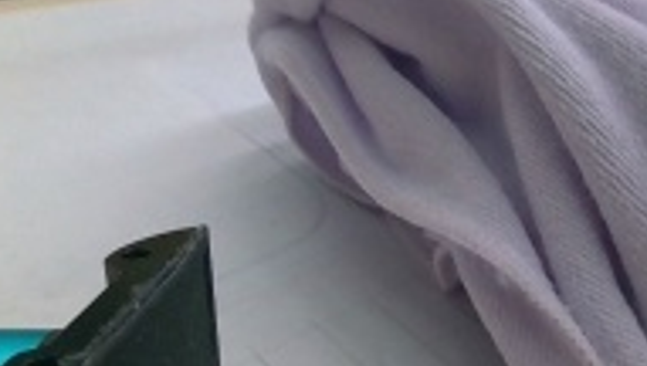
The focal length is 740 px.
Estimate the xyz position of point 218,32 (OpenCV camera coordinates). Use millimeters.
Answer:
(-51, -74, 382)

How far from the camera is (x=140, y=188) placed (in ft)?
0.846

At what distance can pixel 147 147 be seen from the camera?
0.919 ft

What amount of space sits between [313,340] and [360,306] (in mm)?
20

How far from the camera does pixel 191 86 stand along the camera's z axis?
12.88 inches

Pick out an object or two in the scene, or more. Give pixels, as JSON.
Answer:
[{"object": "towel", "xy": [574, 171]}]

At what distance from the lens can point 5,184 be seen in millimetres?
254

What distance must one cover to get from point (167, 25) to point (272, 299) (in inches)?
8.47

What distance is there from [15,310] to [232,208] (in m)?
0.074

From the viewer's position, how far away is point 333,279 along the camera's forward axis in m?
0.221

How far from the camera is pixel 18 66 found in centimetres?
33.1

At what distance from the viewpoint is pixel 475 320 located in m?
0.208

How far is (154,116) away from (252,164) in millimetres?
51

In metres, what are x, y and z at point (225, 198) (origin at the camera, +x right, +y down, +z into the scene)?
(-0.032, 0.006, 0.256)

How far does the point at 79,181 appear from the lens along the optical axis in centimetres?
25.8

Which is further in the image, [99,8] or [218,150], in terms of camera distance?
[99,8]
